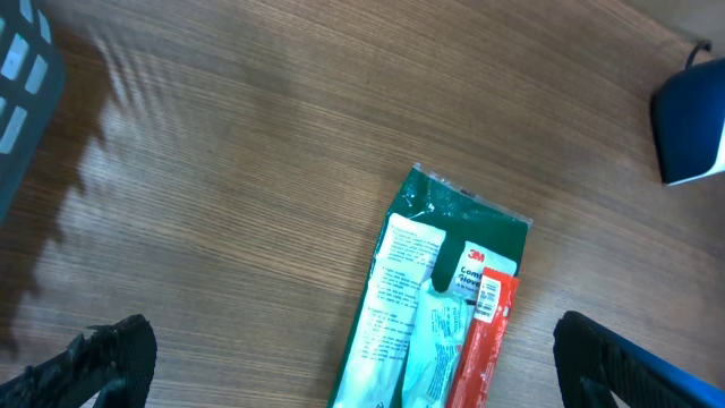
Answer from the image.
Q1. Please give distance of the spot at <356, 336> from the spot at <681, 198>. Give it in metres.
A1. 0.401 m

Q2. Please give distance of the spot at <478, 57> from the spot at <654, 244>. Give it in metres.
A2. 0.280 m

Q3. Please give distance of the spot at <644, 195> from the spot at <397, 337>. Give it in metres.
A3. 0.318 m

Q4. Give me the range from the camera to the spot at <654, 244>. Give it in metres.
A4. 0.395 m

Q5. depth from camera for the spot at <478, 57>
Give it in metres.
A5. 0.347 m

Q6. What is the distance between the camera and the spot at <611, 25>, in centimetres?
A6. 39.6 cm

